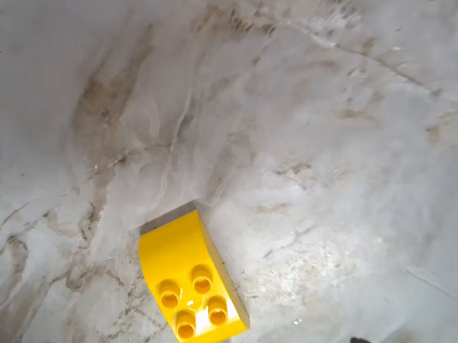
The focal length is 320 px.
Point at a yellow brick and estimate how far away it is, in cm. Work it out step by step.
Location: (191, 282)
Edge pixels: (161, 225), (217, 342)
Apparent span = √((217 - 161)² + (342 - 225)²) = 130 px
Actual span ≈ 5.8 cm
Distance = focal length × actual span / apparent span = 320 × 5.8 / 130 = 14.3 cm
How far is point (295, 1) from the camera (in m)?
0.13
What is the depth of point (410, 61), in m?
0.14
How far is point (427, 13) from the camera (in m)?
0.13
